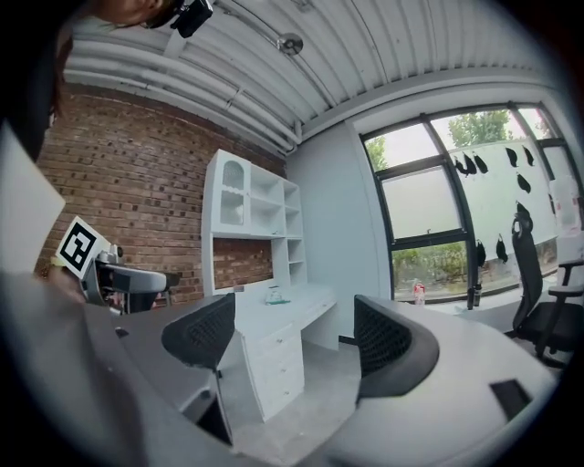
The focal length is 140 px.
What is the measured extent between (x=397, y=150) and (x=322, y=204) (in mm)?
1204

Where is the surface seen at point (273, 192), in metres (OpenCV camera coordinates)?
(-0.210, -0.411, 1.503)

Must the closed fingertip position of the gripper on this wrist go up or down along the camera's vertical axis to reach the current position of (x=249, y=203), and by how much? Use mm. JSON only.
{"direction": "up", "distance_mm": 259}

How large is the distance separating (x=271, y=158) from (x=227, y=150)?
0.714 meters

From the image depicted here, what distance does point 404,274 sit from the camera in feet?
4.043

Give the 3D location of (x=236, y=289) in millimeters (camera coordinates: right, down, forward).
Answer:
(-456, 497, 1040)

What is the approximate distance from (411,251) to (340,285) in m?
0.875

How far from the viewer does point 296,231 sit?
5.305 ft

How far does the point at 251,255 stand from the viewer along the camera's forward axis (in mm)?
1373

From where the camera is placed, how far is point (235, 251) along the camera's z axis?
49.12 inches

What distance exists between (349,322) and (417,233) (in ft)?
3.953

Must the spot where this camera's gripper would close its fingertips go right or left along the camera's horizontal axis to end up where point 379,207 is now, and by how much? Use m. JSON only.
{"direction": "right", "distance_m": 0.873}

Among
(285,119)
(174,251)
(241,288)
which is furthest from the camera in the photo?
(285,119)

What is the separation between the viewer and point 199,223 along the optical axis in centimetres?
102.3

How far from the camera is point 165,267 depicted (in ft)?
2.521

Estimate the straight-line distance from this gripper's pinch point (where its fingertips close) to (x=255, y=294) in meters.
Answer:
1.185

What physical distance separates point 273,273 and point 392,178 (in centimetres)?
180.5

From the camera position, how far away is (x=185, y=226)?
93.4cm

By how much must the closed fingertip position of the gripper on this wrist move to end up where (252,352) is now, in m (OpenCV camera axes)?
(-0.179, 0.524, 0.398)

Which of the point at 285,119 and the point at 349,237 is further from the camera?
the point at 285,119

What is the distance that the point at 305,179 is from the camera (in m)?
1.823

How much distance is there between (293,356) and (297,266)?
94.1 centimetres

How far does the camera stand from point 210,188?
0.906 meters

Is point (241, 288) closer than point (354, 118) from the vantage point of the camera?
Yes

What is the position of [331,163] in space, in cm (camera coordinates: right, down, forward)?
(49.6, -82.5, 159.4)

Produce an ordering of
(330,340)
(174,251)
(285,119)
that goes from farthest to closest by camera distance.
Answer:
(285,119) > (330,340) > (174,251)

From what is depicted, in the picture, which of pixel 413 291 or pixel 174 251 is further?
pixel 413 291
